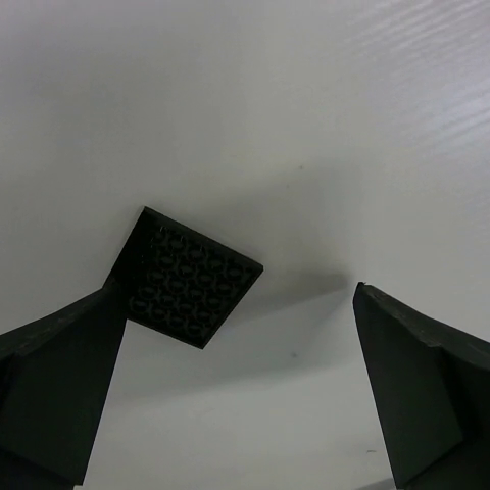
[request] Estimate the distance between the camera and the black studded square at (184, 281).
a) 22.7 centimeters
b) 50.1 centimeters
c) 33.7 centimeters
d) 15.2 centimeters
[reply] d
[request] How wide is the black studded square at (184, 281), for grasping purposes?
a) 3.2 centimeters
b) 1.4 centimeters
c) 2.1 centimeters
d) 4.8 centimeters
[reply] d
